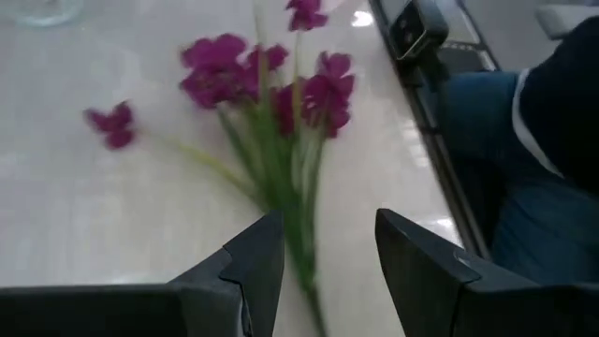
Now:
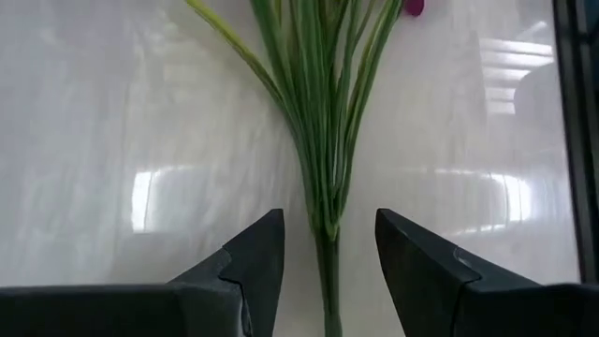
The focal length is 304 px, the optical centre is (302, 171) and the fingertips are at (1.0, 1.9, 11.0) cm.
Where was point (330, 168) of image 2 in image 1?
[303, 241]
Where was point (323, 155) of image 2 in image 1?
[297, 233]
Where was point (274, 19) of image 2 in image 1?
[251, 157]
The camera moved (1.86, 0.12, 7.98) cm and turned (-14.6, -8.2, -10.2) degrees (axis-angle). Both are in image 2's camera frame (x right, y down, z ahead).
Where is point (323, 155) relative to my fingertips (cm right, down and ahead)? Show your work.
Same point in image 1: (297, 233)
Lens distortion: small, but there's too little parallax to triangulate reliably
Depth by eye ≈ 12.7 cm
Right of the camera = (x - centre x) · depth / focal length = (323 - 302) · 12.7 / 304 = 0.9 cm
Down from the camera = (y - centre y) · depth / focal length = (155 - 171) · 12.7 / 304 = -0.7 cm
From the fingertips = (right, down, depth) - fingertips = (0.9, -0.7, 12.7) - (1.0, 1.9, 11.0) = (-0.1, -2.6, 1.7) cm
Between the fingers? no
